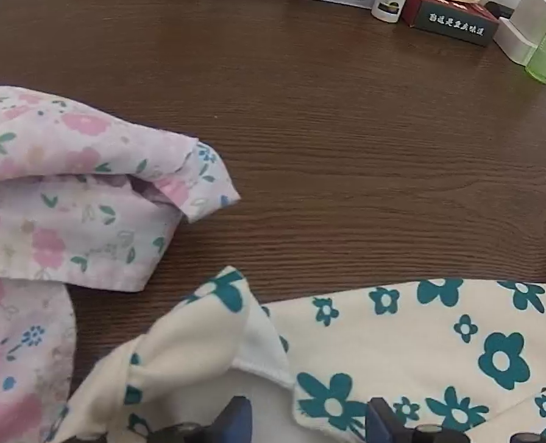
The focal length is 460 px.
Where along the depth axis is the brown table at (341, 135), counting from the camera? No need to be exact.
~284mm

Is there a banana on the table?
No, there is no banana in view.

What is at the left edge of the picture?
It is a piece of light pink fabric with a floral print.

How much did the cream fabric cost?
Can't tell from the photo.

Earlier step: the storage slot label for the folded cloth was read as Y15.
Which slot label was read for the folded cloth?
The slot label was Y15.

